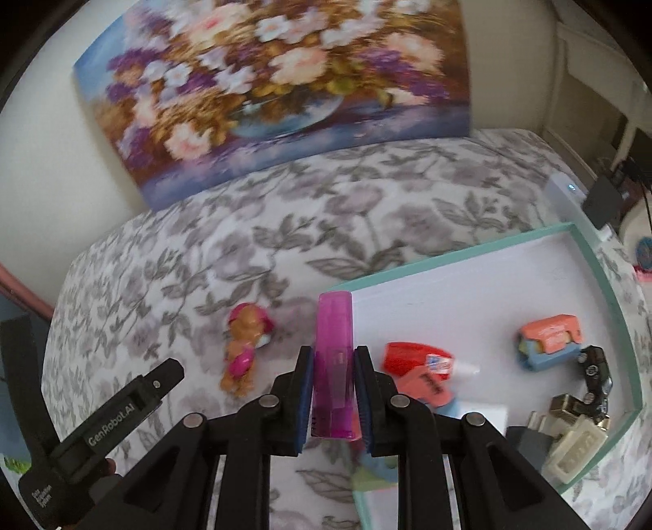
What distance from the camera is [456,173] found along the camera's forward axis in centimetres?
27.1

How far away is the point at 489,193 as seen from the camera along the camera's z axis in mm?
246

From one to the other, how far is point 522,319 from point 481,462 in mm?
182

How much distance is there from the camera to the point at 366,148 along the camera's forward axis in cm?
32.7

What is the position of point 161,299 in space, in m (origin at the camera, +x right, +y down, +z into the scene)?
(-0.223, 0.016, 0.277)

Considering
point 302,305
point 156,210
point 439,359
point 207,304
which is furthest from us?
point 156,210

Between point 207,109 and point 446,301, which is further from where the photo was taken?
point 207,109

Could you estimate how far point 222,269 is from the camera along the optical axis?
273 mm

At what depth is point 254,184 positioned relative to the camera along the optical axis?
0.341 meters

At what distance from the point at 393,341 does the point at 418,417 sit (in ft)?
0.418

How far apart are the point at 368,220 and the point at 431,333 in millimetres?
136

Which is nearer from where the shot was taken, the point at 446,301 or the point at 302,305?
the point at 446,301

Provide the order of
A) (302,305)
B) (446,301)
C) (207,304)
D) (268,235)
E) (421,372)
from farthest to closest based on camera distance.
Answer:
(268,235)
(207,304)
(302,305)
(446,301)
(421,372)

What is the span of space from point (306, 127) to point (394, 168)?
0.139 m

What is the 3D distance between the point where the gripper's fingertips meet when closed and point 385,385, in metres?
0.044

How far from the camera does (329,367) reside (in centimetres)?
11.7

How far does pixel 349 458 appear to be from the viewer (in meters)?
0.138

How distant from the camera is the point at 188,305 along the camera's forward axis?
261mm

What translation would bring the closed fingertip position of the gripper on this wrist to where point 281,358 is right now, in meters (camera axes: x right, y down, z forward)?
(-0.044, 0.026, 0.081)

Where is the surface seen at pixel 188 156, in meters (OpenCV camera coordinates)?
(-0.231, -0.212, 0.318)

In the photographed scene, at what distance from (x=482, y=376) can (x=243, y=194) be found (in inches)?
14.38

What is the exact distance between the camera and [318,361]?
0.388 feet

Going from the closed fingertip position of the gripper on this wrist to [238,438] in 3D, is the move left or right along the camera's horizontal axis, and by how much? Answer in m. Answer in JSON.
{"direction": "left", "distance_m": 0.028}

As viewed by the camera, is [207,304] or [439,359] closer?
[439,359]

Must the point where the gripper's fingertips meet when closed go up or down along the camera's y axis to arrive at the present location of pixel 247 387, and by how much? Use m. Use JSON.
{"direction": "down", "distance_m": 0.044}

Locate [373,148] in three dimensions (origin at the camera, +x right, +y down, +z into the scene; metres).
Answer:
(0.063, -0.204, 0.325)

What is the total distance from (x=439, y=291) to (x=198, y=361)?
24.4cm
